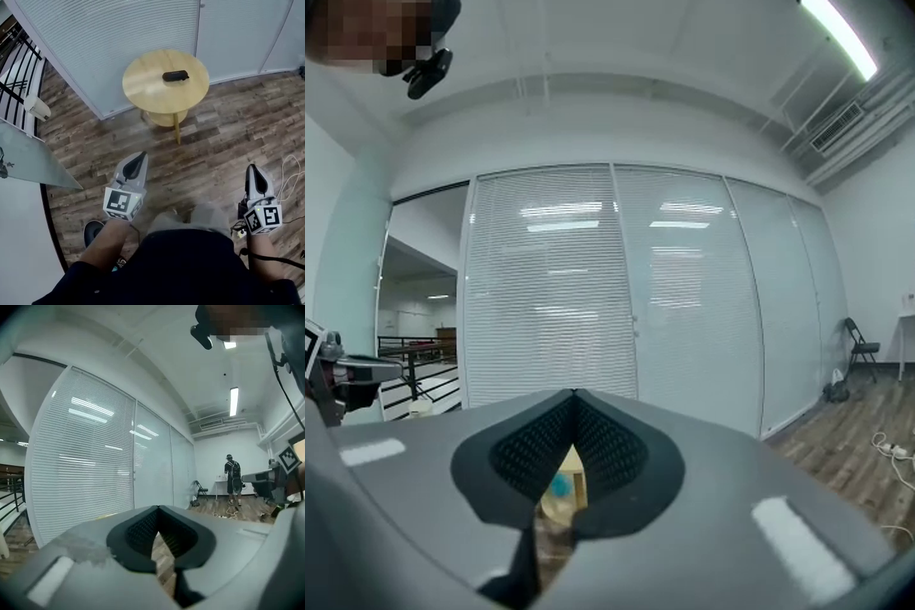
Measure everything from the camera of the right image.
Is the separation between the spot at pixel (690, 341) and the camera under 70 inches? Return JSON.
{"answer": true}
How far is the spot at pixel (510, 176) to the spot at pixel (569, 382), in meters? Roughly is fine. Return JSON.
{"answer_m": 1.59}
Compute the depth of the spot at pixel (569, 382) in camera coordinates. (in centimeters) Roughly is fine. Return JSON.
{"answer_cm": 115}
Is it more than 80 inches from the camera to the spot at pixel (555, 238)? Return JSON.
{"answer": false}
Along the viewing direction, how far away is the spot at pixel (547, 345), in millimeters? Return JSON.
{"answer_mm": 1142}
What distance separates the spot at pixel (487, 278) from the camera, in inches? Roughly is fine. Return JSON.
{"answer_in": 43}
